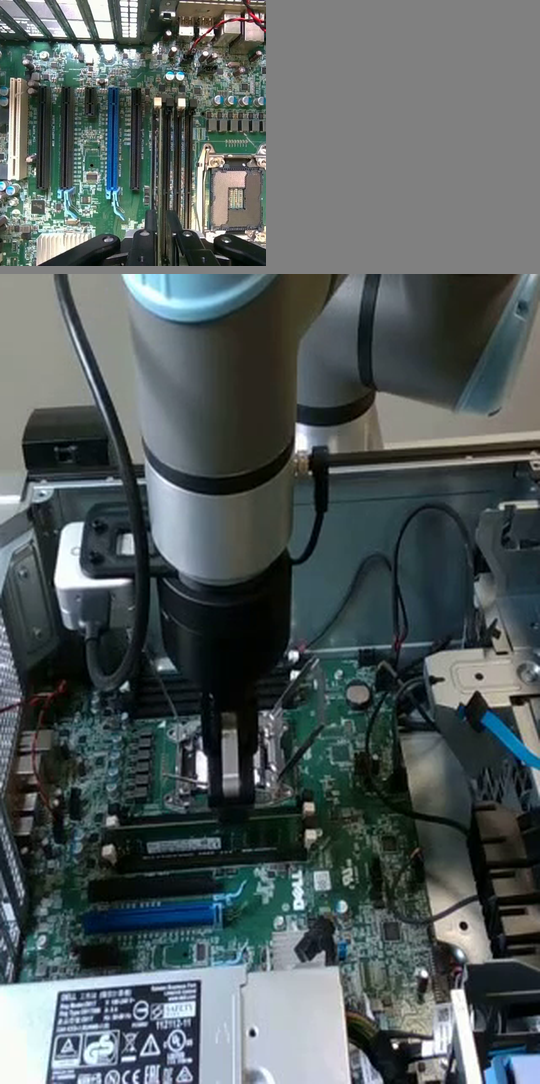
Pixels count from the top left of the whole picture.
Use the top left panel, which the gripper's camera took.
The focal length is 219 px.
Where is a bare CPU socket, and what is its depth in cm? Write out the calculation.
Pixel: (236, 194)
Edges: (235, 229), (236, 168)
Apparent size = √((236 - 235)² + (229 - 168)²) = 61 px
Physical size ≈ 5.8 cm
Depth = focal length × physical size / apparent size = 219 × 5.8 / 61 = 20.8 cm
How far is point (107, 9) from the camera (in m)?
0.152
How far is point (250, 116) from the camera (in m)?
0.209
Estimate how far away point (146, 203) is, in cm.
20.2
